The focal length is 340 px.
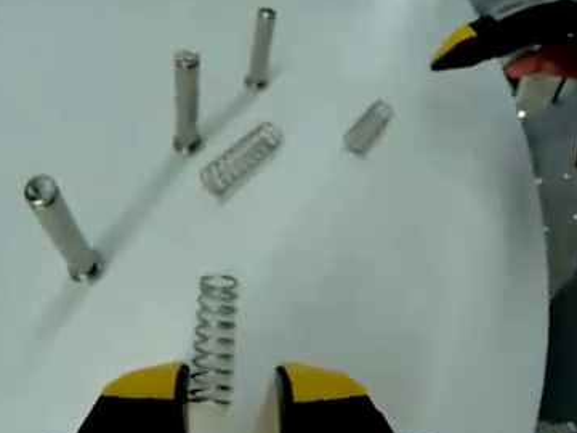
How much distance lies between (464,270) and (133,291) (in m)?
0.17

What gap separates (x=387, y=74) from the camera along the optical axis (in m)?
0.28

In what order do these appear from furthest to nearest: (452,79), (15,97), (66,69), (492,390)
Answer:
1. (452,79)
2. (66,69)
3. (15,97)
4. (492,390)

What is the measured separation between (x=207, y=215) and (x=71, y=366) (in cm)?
9.3

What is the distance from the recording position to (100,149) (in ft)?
0.55

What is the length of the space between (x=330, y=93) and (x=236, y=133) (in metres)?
0.09

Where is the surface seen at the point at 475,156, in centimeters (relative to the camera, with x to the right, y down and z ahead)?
(15.3, -4.6, 24.4)

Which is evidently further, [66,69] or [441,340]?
[66,69]

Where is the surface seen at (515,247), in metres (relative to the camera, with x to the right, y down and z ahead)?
(0.160, 0.022, 0.198)

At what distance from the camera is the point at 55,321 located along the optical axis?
0.11 metres

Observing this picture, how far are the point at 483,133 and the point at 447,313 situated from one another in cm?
19.0

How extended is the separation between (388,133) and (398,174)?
0.125 feet

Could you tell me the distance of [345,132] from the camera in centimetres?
21.8

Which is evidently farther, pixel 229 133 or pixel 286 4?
pixel 286 4

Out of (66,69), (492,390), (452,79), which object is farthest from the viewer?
(452,79)

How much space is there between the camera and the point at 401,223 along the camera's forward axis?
18.5cm

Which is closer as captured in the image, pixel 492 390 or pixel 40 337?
pixel 40 337

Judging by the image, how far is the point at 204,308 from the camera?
5.29 inches

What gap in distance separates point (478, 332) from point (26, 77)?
350 millimetres

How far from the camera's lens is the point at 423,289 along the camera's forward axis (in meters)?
0.16

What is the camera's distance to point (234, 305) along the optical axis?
138 millimetres

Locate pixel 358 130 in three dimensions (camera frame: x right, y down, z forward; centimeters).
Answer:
(4.5, -5.3, 20.6)

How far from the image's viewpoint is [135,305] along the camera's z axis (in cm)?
12.7
